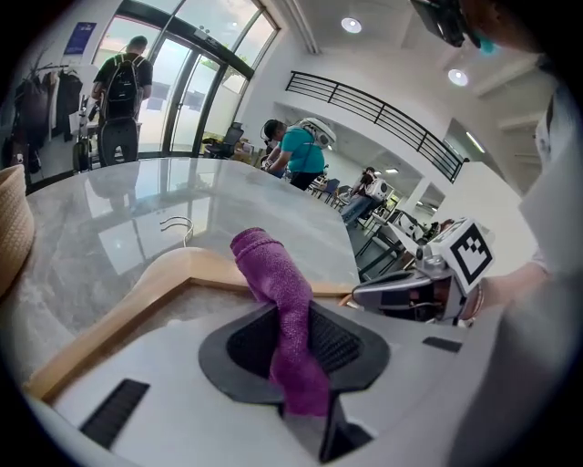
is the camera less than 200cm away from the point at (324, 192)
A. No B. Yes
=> A.
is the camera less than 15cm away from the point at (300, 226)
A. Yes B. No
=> B.
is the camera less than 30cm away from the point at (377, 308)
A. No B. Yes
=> B.
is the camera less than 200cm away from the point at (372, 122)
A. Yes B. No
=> B.
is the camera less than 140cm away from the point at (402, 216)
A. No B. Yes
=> A.
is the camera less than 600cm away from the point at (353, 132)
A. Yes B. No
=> A.
